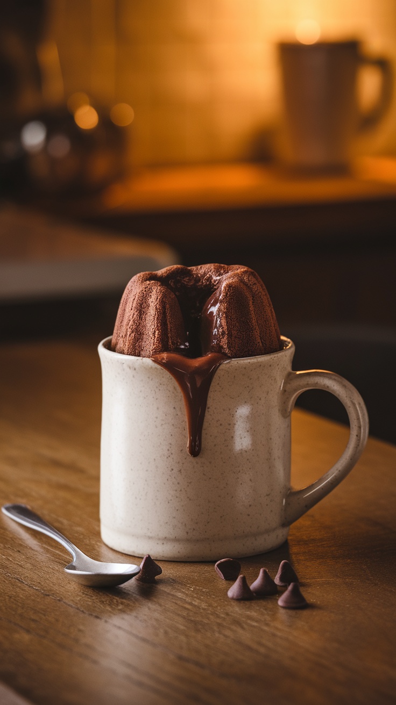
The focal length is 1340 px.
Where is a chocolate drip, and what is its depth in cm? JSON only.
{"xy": [192, 388], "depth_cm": 58.4}
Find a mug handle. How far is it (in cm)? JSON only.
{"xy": [353, 443], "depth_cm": 61.0}
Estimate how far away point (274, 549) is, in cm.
61.9
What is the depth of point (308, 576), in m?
0.59
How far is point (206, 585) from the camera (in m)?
0.58
